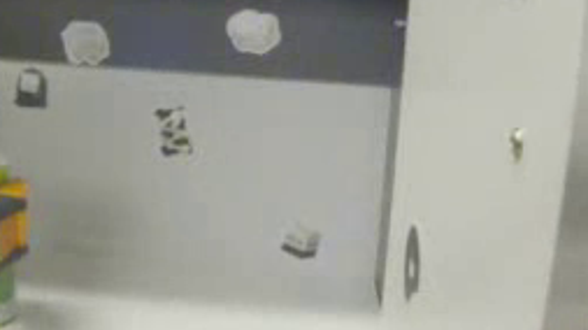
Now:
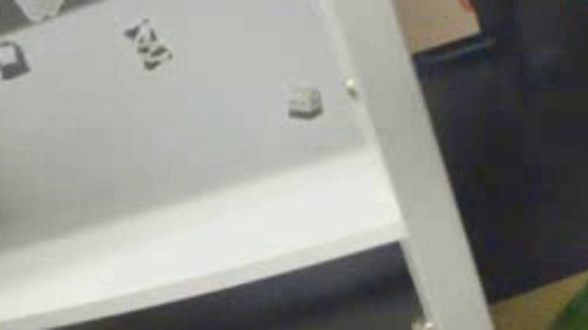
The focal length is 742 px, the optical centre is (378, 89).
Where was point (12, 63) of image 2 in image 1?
[31, 93]
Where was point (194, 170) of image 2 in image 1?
[157, 261]
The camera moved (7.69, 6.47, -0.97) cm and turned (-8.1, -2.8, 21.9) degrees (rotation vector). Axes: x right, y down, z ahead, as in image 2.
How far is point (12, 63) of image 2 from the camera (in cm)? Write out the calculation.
In image 1: (31, 93)
Lens distortion: too large to triangulate
Depth by eye ≈ 72.1 cm
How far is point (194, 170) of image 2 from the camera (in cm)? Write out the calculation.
In image 1: (157, 261)
Lens distortion: too large to triangulate
Depth by eye ≈ 77.9 cm
